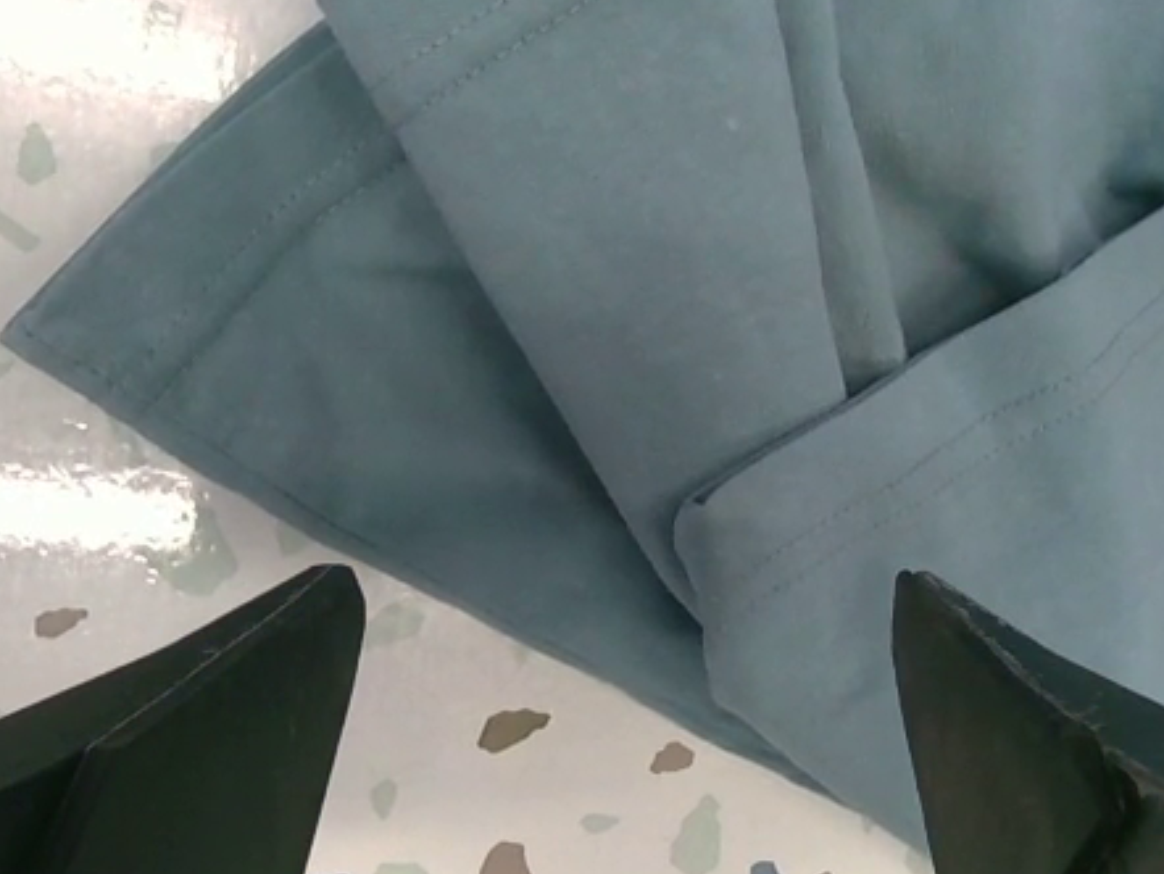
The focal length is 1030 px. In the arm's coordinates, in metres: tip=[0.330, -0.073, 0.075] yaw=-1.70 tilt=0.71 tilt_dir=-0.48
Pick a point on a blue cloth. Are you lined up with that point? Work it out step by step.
Blue cloth: at (736, 227)
Going straight down, the gripper lands at: (551, 495)
Gap right in the image ≈ 0.029 m
Gap up in the image ≈ 0.052 m
Image right, in the arm's axes = (cos(yaw), sin(yaw)) = (cos(-1.70), sin(-1.70)) = (-0.129, -0.992)
Image up, in the arm's axes = (-sin(yaw), cos(yaw)) = (0.992, -0.129)
Move = gap right × image right + gap up × image up = 0.029 × (-0.129, -0.992) + 0.052 × (0.992, -0.129) = (0.048, -0.035) m
Goal = tip + move = (0.330, -0.073) + (0.048, -0.035) = (0.378, -0.108) m
Length of the move = √(0.048² + (-0.035)²) = 0.059 m
Lined up (within 0.02 m)? 0.059 ≥ 0.02, so no
